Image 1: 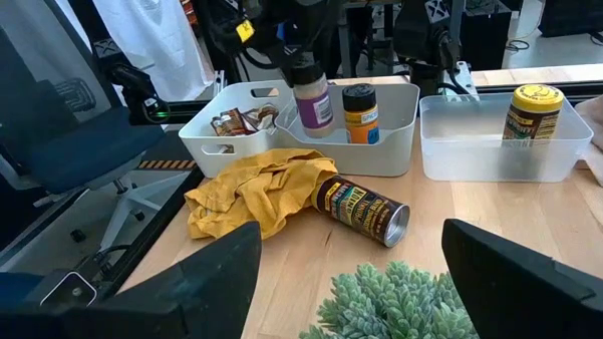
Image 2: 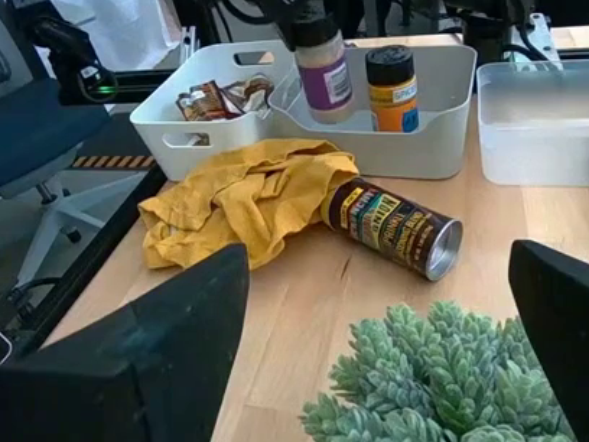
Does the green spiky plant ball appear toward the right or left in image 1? Right
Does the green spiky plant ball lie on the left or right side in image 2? Right
